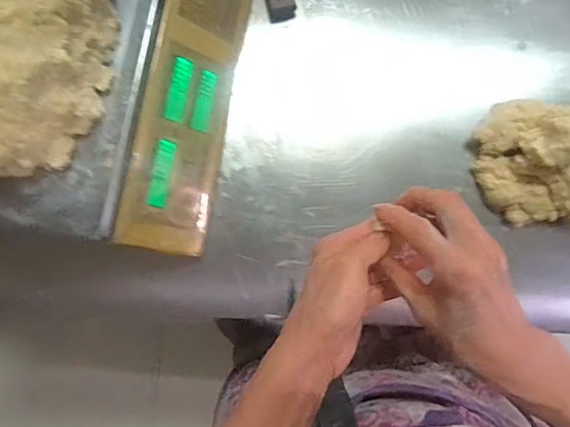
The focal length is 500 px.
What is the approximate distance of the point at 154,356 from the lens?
180.1 cm

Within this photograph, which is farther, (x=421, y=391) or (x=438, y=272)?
(x=421, y=391)

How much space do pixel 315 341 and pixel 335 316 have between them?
0.068 feet

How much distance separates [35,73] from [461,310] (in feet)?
1.157

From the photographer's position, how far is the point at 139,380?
5.911 feet

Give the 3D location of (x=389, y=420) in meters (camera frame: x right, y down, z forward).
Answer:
(0.088, 0.171, 0.440)

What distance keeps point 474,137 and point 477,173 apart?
3.9 centimetres

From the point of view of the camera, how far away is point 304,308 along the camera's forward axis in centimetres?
34.1

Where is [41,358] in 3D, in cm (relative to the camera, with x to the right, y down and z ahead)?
(-77.2, 45.1, 164.8)

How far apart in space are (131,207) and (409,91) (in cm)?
32.6

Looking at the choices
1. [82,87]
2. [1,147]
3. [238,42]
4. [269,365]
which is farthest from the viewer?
[238,42]

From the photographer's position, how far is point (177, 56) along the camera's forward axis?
1.598 feet

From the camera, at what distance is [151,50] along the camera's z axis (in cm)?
45.2

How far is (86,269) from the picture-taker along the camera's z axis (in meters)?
1.679

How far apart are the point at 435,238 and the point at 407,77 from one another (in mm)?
281

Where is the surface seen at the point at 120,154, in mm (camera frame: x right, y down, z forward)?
(-146, -54, 442)

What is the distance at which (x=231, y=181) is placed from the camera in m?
0.545

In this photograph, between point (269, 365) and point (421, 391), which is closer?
point (269, 365)

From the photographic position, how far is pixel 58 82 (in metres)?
0.401

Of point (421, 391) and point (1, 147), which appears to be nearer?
point (1, 147)

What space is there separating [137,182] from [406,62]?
1.068 ft

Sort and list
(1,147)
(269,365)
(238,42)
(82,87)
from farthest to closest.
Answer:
(238,42) > (82,87) > (1,147) > (269,365)

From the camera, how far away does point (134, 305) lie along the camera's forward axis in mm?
1751
